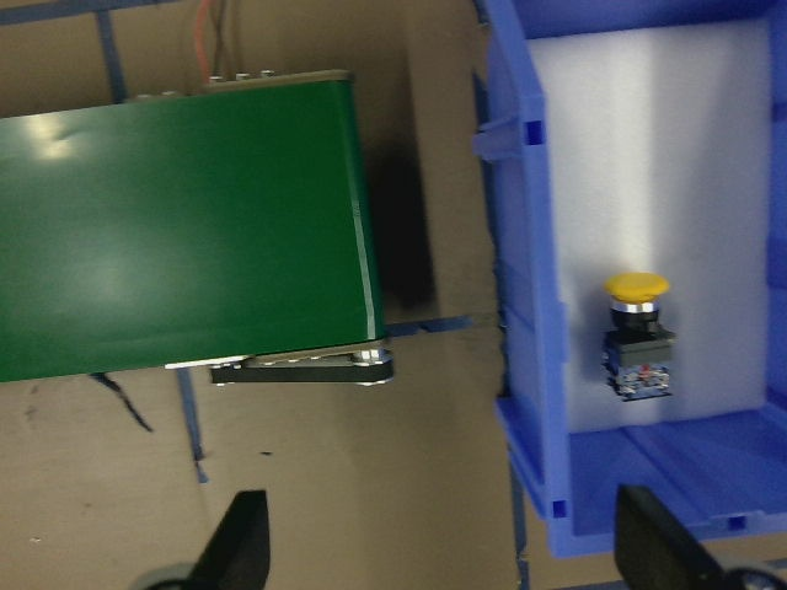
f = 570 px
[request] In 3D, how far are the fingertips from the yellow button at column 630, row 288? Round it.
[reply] Approximately 25 cm.
